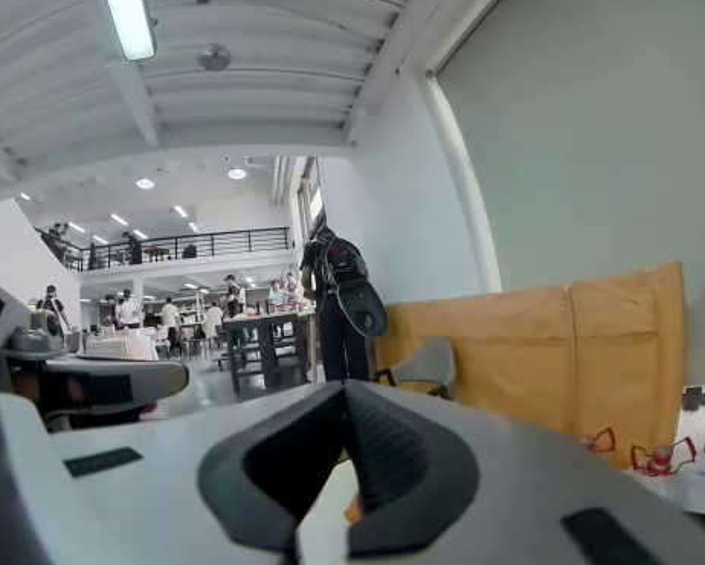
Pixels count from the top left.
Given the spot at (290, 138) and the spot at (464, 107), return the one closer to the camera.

the spot at (464, 107)

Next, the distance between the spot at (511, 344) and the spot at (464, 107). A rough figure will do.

about 1.4 m

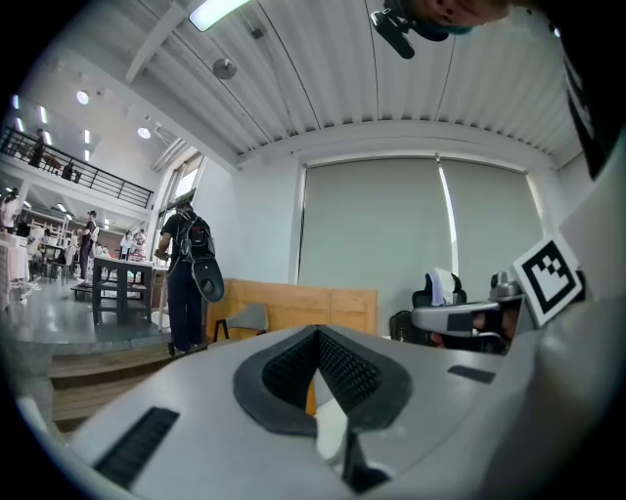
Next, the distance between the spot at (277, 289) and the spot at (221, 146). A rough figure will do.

about 2.1 m

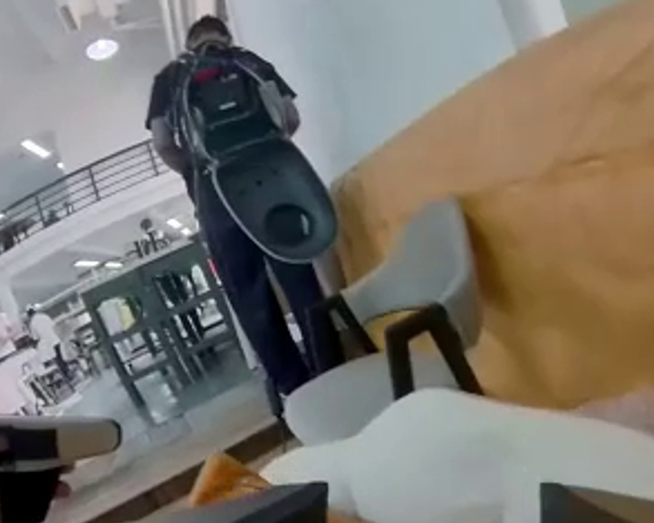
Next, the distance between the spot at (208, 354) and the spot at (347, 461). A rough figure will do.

about 2.0 m

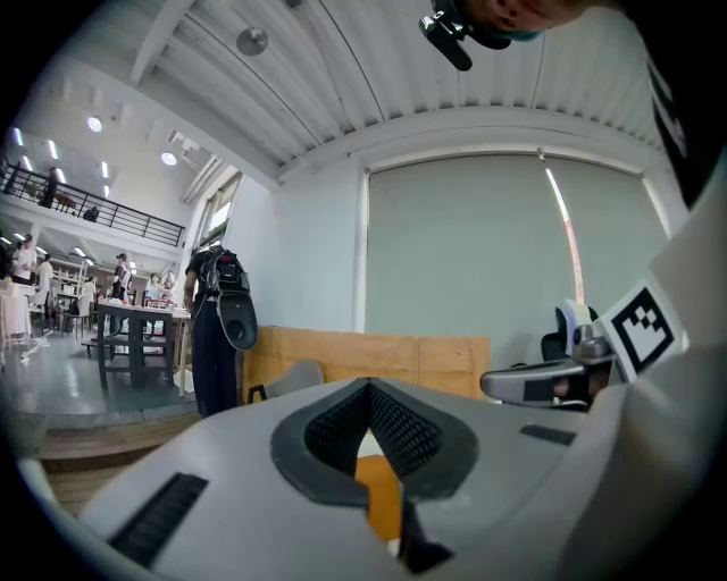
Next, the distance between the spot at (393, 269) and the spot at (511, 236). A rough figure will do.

about 0.9 m

